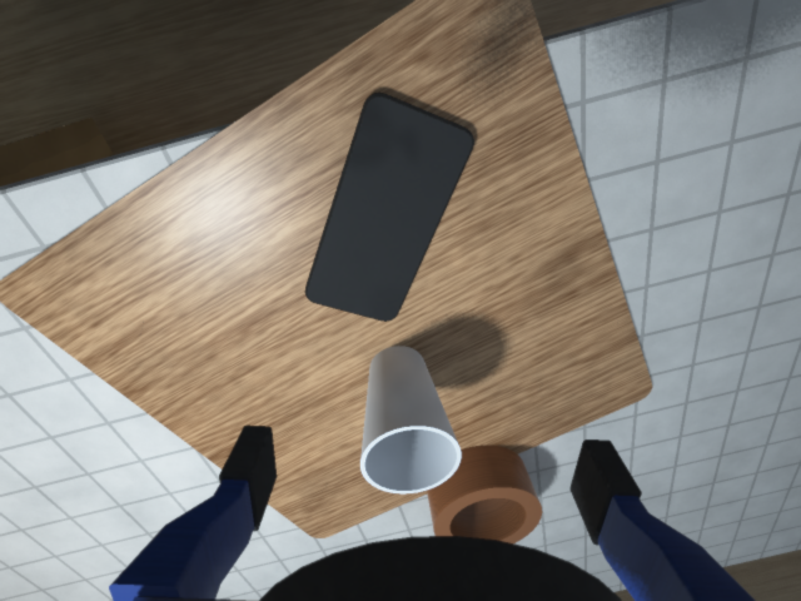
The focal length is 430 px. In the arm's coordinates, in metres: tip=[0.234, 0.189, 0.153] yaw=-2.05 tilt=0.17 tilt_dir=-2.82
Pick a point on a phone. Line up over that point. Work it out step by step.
Phone: pixel (387, 207)
Where the gripper would land: (381, 220)
Error right in the image: about 0.004 m
Error up in the image: about 0.009 m
Image right, in the arm's axes = (cos(yaw), sin(yaw)) = (cos(-2.05), sin(-2.05)) = (-0.461, -0.887)
Image up, in the arm's axes = (-sin(yaw), cos(yaw)) = (0.887, -0.461)
Move = error right * image right + error up * image up = 0.004 * (-0.461, -0.887) + 0.009 * (0.887, -0.461) = (0.006, -0.008) m
Target = tip + move = (0.234, 0.189) + (0.006, -0.008) = (0.240, 0.181) m
Length of the move = sqrt(0.006^2 + (-0.008)^2) = 0.010 m
Lined up before the move (within 0.02 m)? 0.010 < 0.02, so yes
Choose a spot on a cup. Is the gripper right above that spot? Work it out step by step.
Cup: pixel (399, 410)
Where the gripper would land: (381, 220)
Error right in the image: about 0.010 m
Error up in the image: about -0.105 m
Image right, in the arm's axes = (cos(yaw), sin(yaw)) = (cos(-2.05), sin(-2.05)) = (-0.461, -0.887)
Image up, in the arm's axes = (-sin(yaw), cos(yaw)) = (0.887, -0.461)
Move = error right * image right + error up * image up = 0.010 * (-0.461, -0.887) + (-0.105) * (0.887, -0.461) = (-0.098, 0.040) m
Target = tip + move = (0.234, 0.189) + (-0.098, 0.040) = (0.136, 0.229) m
Length of the move = sqrt((-0.098)^2 + 0.040^2) = 0.106 m
Lined up (within 0.02 m)? 0.106 >= 0.02, so no
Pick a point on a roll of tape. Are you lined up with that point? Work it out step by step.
Roll of tape: pixel (486, 482)
Where the gripper would land: (381, 220)
Error right in the image: about 0.099 m
Error up in the image: about -0.241 m
Image right, in the arm's axes = (cos(yaw), sin(yaw)) = (cos(-2.05), sin(-2.05)) = (-0.461, -0.887)
Image up, in the arm's axes = (-sin(yaw), cos(yaw)) = (0.887, -0.461)
Move = error right * image right + error up * image up = 0.099 * (-0.461, -0.887) + (-0.241) * (0.887, -0.461) = (-0.259, 0.023) m
Target = tip + move = (0.234, 0.189) + (-0.259, 0.023) = (-0.025, 0.212) m
Length of the move = sqrt((-0.259)^2 + 0.023^2) = 0.260 m
Lined up (within 0.02 m)? 0.260 >= 0.02, so no
